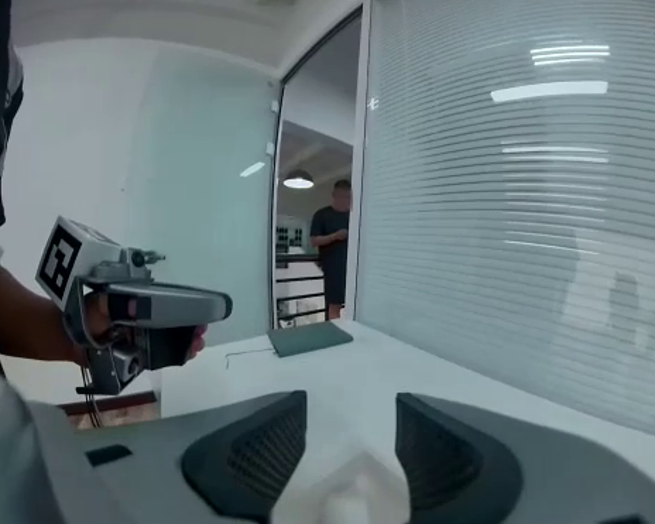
Question: Range to the point at 329,98? I need it in meters. Return JSON.
Answer: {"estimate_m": 2.00}

Question: Please compute the straight-line distance between the point at 329,161 and the point at 318,485. I need it in meters. Return JSON.
Answer: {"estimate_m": 3.34}

Question: I need to know: is the point at 318,150 over 1 meter from the camera? Return JSON.
Answer: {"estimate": true}

Question: Please give distance of the point at 215,218 from the point at 318,150. I need it in meters. Return JSON.
Answer: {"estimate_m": 2.06}

Question: Give an estimate of the distance between the point at 237,156 and the point at 329,98. I need it in meters. Return JSON.
Answer: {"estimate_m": 1.33}

Question: Judging by depth only, is the point at 215,218 nearer to the viewer than the point at 410,373? Return JSON.
Answer: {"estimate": false}

Question: Which object has the greater depth, the point at 237,156 or the point at 329,161? Return JSON.
Answer: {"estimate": "point at 329,161"}

Question: Could you estimate how far the point at 318,485 is from the camera? I need it in meters. Return JSON.
Answer: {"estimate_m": 0.17}

